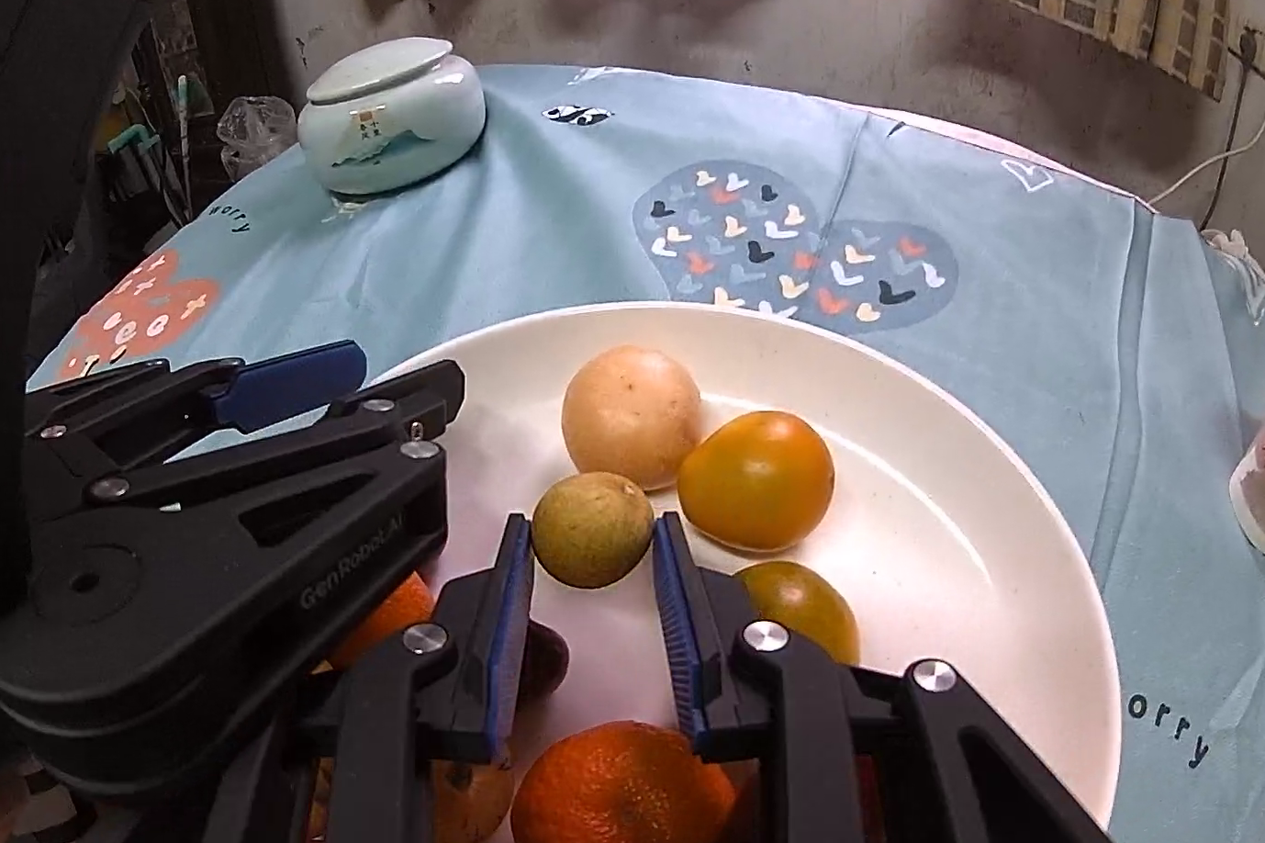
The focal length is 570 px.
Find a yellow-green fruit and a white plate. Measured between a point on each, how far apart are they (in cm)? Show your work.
Yellow-green fruit: at (596, 519), depth ≈ 11.0 cm
White plate: at (953, 556), depth ≈ 13.7 cm
Gap across the image ≈ 10.7 cm
Depth gap = 13.7 - 11.0 = 2.7 cm
Straight-line distance = √(gap across the image² + depth gap²) = √(10.7² + 2.7²) = 11.0 cm
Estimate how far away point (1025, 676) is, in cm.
10.4
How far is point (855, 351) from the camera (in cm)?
16.7
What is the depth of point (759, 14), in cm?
71.3
